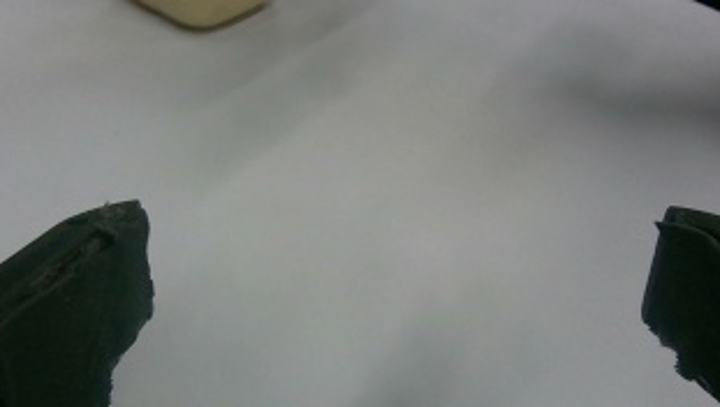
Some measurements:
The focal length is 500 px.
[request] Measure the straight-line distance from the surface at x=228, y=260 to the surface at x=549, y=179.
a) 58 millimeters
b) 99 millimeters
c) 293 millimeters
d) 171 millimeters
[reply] d
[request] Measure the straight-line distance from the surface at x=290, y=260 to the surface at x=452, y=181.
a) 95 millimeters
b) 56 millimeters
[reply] a
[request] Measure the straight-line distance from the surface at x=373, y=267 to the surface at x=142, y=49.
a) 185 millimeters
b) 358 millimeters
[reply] a
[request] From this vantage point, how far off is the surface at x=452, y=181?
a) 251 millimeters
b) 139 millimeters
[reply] a
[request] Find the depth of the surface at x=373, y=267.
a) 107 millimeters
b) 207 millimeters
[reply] b
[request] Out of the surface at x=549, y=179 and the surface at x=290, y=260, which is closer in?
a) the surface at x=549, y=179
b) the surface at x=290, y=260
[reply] b
